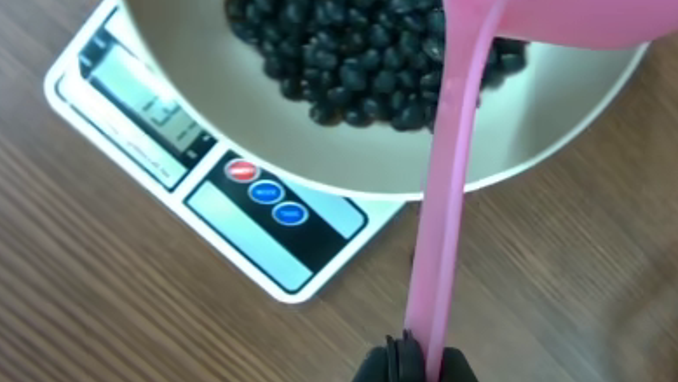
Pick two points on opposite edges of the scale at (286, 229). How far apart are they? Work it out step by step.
Physical size: about 15.2 cm
Edge pixels: (62, 54), (349, 258)
Apparent size = sqrt((349 - 62)^2 + (258 - 54)^2) = 352 px
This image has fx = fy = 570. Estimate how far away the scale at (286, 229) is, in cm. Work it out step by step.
Distance = focal length * physical size / apparent size = 570 * 15.2 / 352 = 24.6 cm
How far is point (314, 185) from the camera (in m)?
0.17
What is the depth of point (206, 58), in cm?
19.1
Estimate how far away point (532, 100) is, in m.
0.20
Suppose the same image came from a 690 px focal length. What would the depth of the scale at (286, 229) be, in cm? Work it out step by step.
Distance = focal length * physical size / apparent size = 690 * 15.2 / 352 = 29.8 cm
